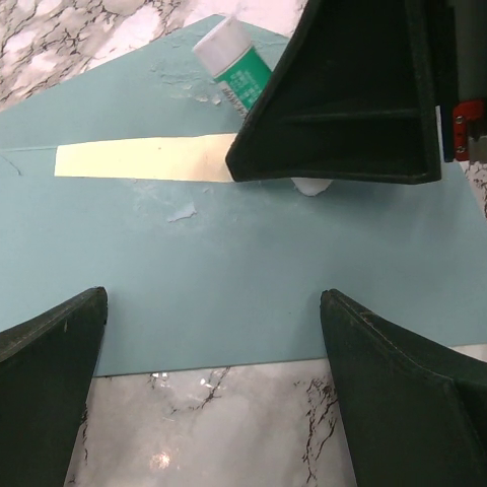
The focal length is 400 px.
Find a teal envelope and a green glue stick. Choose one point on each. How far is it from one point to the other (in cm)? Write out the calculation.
Teal envelope: at (216, 288), depth ≈ 15.7 cm
Green glue stick: at (227, 53), depth ≈ 13.7 cm
Gap across the image ≈ 8.4 cm
Depth gap = 15.7 - 13.7 = 2.0 cm
Distance = sqrt(gap across the image^2 + depth gap^2) = sqrt(8.4^2 + 2.0^2) = 8.6 cm
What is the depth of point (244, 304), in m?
0.15
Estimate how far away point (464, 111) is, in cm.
11.0
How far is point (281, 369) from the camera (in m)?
0.14
